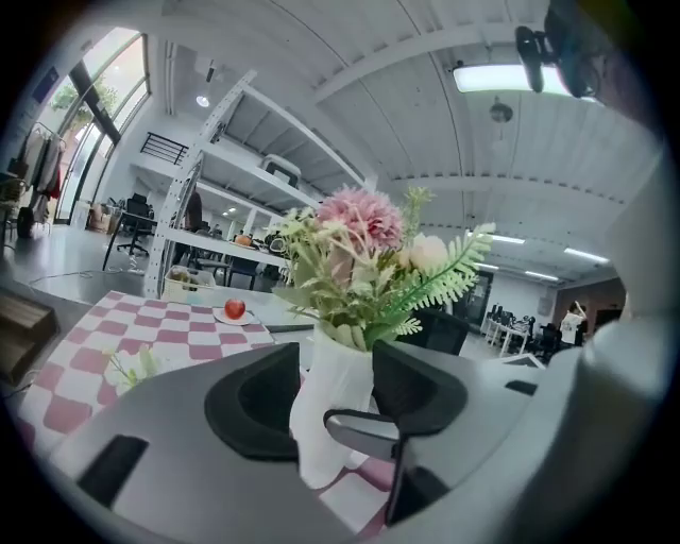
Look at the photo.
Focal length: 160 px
Input: What is the true 3D distance from the spot at (442, 177) to the spot at (375, 175), in m? Tell me briefly.
Output: Around 1.10m.
Input: From the camera's point of view, is the spot at (442, 177) or the spot at (227, 136) farther away? Tell me briefly.
Output: Farther: the spot at (442, 177)
Input: What is the distance between the camera and the spot at (389, 175), in m? Tell me briefly.
Output: It's about 2.63m away.
Input: I'm wondering how far the spot at (251, 170) is from the spot at (389, 175). Report lengths in m. Tell me briefly.
Output: About 2.66m apart.
Input: Is the spot at (408, 340) farther from the camera than the spot at (375, 175)? (Y/N)
Output: N
